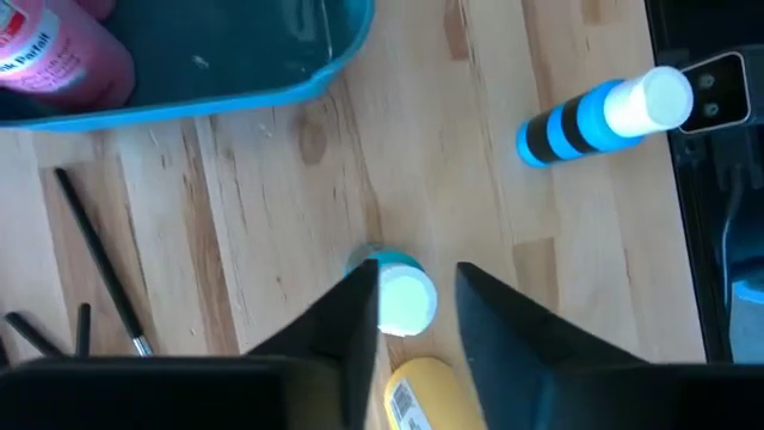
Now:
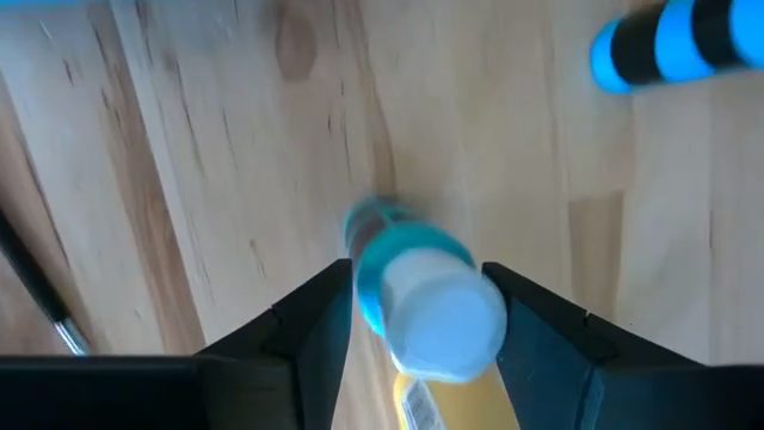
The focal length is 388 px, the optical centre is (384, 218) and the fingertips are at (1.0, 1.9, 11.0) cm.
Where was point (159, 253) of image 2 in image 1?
[211, 288]
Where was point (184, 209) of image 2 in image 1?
[231, 255]
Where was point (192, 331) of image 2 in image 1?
[231, 346]
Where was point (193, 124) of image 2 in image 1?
[241, 195]
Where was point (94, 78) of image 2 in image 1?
[179, 165]
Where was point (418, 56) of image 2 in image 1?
[395, 146]
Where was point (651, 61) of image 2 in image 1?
[548, 147]
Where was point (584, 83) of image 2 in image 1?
[515, 159]
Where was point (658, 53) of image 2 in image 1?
[550, 142]
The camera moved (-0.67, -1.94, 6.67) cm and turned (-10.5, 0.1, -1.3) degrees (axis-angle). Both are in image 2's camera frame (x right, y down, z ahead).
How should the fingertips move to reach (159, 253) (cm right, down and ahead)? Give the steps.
In image 1: (211, 288)
Lens distortion: small
With the camera's turn undone = (211, 288) rotated by (10.5, -0.1, 1.3) degrees = (212, 212)
Disparity in x = 212 − 159 = 53 px
Pixels from centre = 212 − 384 = -172 px
Depth = (focal length × move right − pixels from centre × move ahead) / disparity = (388 × (-0.67) − (-172) × 6.67) / 53 = (-259.96 − (-1147.24)) / 53 = 887.28 / 53 = 16.7 cm
Right of the camera ≈ -9.8 cm
Down from the camera ≈ 1.6 cm
From the fingertips = (right, down, depth) − fingertips = (-9.8, 1.6, 16.7) − (1.0, 1.9, 11.0) = (-10.8, -0.3, 5.7) cm
Between the fingers? no
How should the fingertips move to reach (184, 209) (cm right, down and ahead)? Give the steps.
In image 1: (231, 255)
Lens distortion: small
With the camera's turn undone = (231, 255) rotated by (10.5, -0.1, 1.3) degrees = (230, 180)
Disparity in x = 230 − 184 = 46 px
Pixels from centre = 230 − 384 = -154 px
Depth = (focal length × move right − pixels from centre × move ahead) / disparity = (388 × (-0.67) − (-154) × 6.67) / 46 = (-259.96 − (-1027.18)) / 46 = 767.22 / 46 = 16.7 cm
Right of the camera = (x − centre x) × depth / focal length = (184 − 384) × 16.7 / 388 = -8.6 cm
Down from the camera = (y − centre y) × depth / focal length = (209 − 218) × 16.7 / 388 = -0.4 cm
From the fingertips = (right, down, depth) − fingertips = (-8.6, -0.4, 16.7) − (1.0, 1.9, 11.0) = (-9.6, -2.3, 5.7) cm
Between the fingers? no
